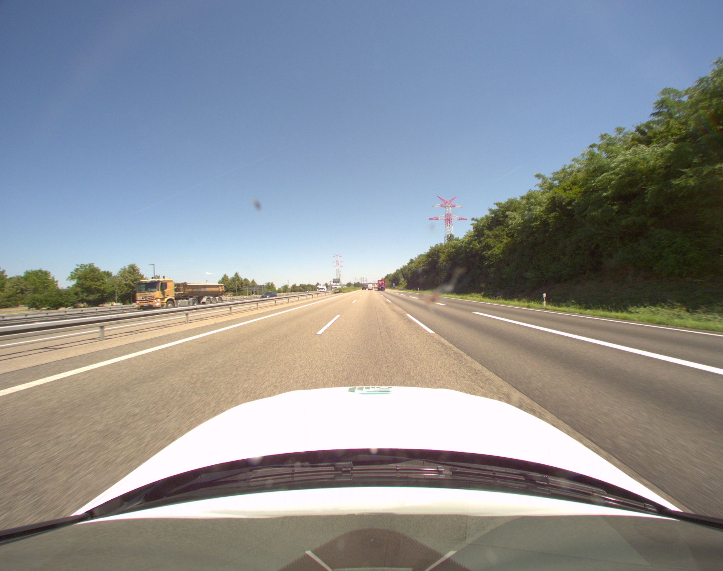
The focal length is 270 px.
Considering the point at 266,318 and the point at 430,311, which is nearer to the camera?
the point at 266,318

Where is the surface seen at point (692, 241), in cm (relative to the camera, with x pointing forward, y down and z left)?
(1272, -197, -1531)

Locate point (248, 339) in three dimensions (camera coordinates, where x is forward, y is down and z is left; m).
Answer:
(8.23, 1.66, 3.61)

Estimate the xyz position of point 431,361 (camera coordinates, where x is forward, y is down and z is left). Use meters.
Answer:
(5.54, 1.57, -1.33)

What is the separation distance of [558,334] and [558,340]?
820 mm

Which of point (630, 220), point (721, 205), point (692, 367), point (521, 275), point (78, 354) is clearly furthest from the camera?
point (521, 275)

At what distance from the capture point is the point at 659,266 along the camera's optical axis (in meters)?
13.8

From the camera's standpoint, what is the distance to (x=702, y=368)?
4883 millimetres

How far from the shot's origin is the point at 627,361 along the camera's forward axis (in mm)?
5116

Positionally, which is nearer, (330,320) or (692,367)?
(692,367)

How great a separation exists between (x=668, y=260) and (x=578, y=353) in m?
12.6

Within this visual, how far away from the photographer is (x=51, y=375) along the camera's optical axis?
5054mm

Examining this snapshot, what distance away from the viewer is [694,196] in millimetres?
12865

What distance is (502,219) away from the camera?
116ft

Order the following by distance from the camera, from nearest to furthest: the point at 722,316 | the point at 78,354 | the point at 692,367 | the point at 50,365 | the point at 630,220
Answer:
the point at 692,367 < the point at 50,365 < the point at 78,354 < the point at 722,316 < the point at 630,220

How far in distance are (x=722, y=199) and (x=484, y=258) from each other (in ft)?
71.4

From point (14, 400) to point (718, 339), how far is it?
14.2m

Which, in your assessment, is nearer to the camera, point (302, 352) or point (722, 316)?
point (302, 352)

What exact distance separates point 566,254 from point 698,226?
8.31m

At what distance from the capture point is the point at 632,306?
13.4m

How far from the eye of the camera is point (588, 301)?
1623 cm

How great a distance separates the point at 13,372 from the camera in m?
5.34

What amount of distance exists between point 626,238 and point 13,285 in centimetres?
10862
